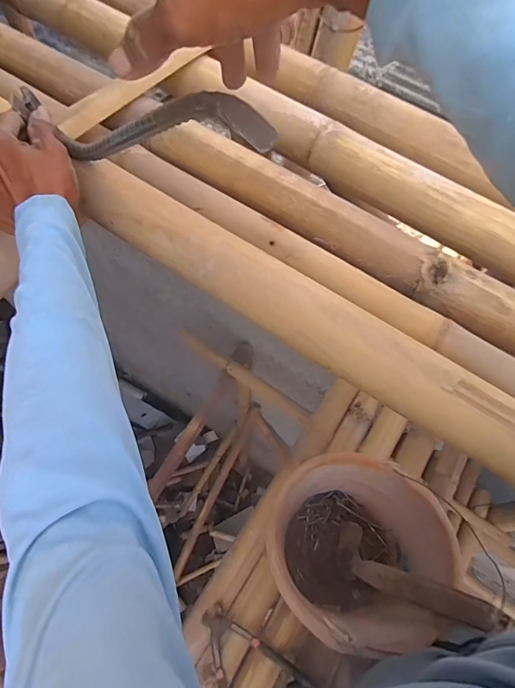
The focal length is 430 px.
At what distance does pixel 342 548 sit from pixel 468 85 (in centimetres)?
74.0

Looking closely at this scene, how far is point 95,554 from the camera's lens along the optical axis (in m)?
0.239

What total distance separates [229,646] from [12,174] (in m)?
0.760

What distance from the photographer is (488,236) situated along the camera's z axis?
471mm

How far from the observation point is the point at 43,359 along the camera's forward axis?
0.989ft

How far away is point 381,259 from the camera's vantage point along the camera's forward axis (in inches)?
18.32

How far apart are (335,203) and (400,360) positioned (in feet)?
0.642

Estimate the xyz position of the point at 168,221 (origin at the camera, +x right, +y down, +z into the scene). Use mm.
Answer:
(-90, -124, 439)

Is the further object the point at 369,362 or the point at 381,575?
the point at 381,575

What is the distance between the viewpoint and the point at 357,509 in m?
0.789

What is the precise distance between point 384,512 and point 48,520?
0.673 metres

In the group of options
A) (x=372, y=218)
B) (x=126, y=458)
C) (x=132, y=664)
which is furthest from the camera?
(x=372, y=218)

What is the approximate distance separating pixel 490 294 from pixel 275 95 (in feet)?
1.150

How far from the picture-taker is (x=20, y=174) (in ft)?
1.244

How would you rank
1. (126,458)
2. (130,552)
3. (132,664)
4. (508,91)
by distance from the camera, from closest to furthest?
(508,91)
(132,664)
(130,552)
(126,458)

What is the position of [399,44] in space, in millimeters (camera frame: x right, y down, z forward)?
(65, -137, 198)

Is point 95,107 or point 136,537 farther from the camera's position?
point 95,107

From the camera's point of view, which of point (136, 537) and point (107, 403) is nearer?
point (136, 537)

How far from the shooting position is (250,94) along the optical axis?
1.776 ft

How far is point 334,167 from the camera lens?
52.9 cm

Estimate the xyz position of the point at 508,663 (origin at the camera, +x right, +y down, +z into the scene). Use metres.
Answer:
(0.154, 0.195, 0.265)

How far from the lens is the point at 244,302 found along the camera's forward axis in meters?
0.424

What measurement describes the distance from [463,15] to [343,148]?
351 millimetres
